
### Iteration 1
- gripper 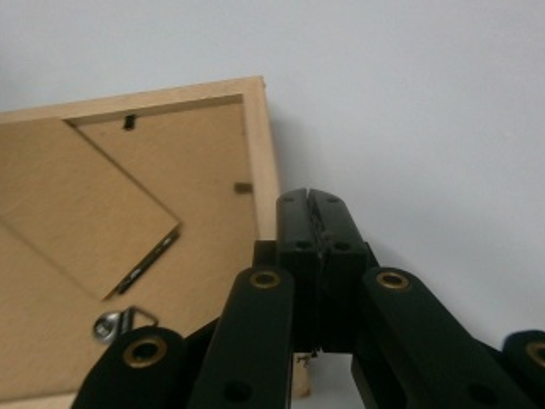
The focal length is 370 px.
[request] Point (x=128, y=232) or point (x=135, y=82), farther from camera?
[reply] point (x=135, y=82)
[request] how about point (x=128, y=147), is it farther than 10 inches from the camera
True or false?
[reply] False
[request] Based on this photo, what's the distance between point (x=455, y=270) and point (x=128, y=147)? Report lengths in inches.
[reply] 5.3
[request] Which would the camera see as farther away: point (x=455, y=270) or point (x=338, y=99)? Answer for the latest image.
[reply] point (x=338, y=99)

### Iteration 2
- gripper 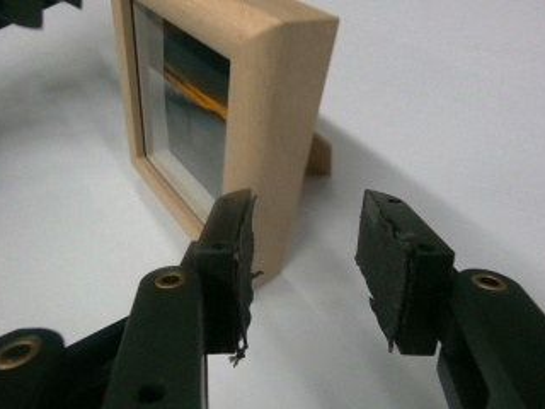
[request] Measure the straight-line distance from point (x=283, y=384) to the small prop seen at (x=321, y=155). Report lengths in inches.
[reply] 4.8
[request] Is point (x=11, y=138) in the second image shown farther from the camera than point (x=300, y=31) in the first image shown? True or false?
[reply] True
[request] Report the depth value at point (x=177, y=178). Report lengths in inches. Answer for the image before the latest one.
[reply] 5.4
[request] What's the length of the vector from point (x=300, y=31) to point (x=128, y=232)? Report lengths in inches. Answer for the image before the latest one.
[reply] 5.9
